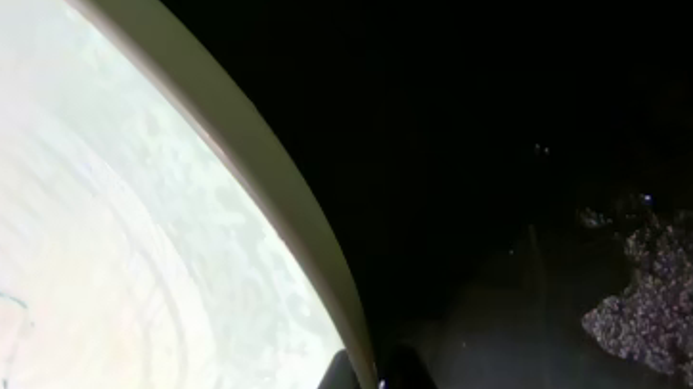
1. Camera distance of the plate at (x=43, y=267)?
4.5 in
2. please estimate depth for the point at (x=154, y=386)
5.0 in
3. Tell me the distance from the viewpoint to the point at (x=159, y=131).
3.5 in
4. What's the depth of the point at (x=64, y=227) in this frame?
4.2 in
